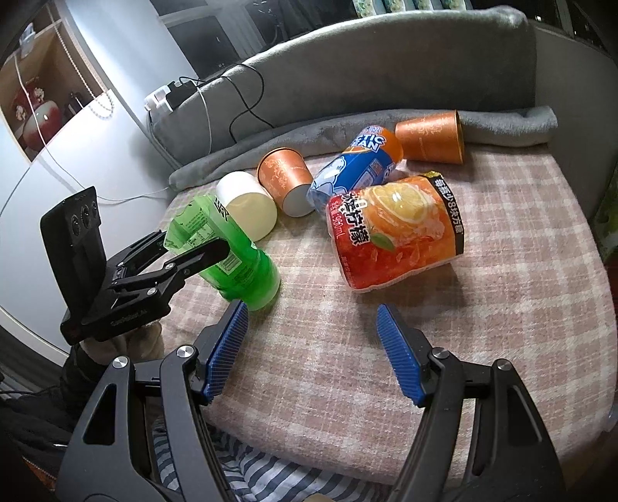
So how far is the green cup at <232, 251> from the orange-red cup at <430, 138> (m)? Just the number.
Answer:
0.242
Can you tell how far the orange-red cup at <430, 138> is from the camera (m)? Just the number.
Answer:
0.229
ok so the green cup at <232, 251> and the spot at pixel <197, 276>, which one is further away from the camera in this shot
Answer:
spot at pixel <197, 276>
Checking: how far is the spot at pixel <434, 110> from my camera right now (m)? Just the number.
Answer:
0.256
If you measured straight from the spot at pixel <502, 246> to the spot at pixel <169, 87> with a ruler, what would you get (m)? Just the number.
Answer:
0.680
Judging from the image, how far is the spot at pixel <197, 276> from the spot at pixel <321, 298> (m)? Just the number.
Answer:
0.200
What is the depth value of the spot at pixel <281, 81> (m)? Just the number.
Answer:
0.326
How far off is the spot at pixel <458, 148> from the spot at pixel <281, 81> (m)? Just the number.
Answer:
0.291
